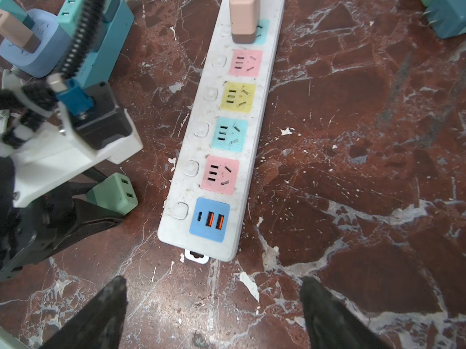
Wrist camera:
Q: To get the plug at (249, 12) farther from the gripper, should someone slide it right or left in the camera image?
A: right
Q: Which side of the gripper, left or right, faces away from the plug in the camera image?
A: left
